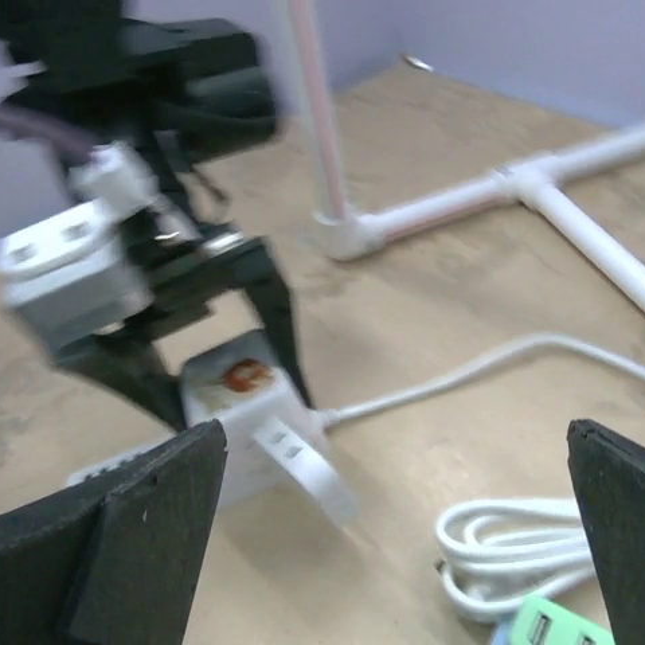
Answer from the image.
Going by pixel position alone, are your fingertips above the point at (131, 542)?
yes
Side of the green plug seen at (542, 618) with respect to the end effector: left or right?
right
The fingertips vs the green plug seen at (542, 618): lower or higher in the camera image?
higher
